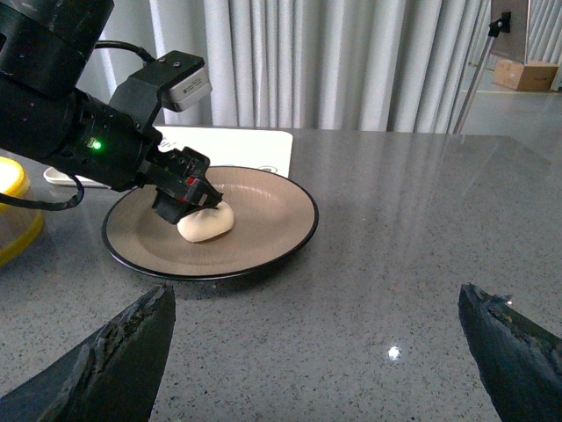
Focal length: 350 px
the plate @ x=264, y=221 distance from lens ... 39 centimetres
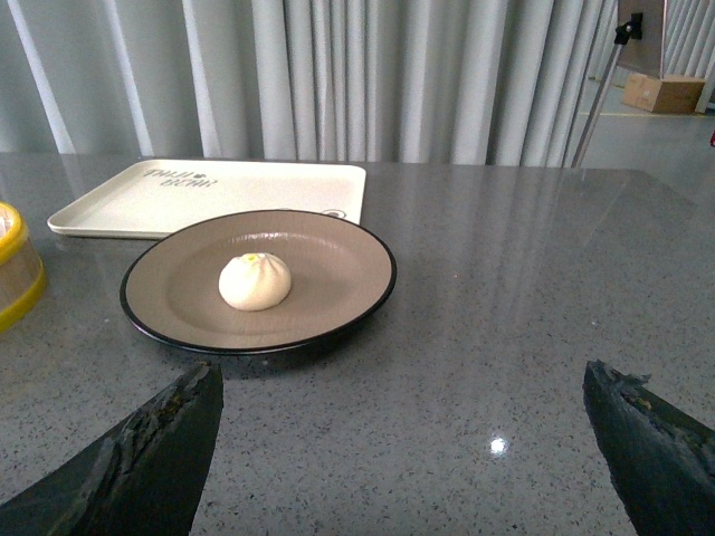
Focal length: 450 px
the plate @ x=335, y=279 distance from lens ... 39 centimetres
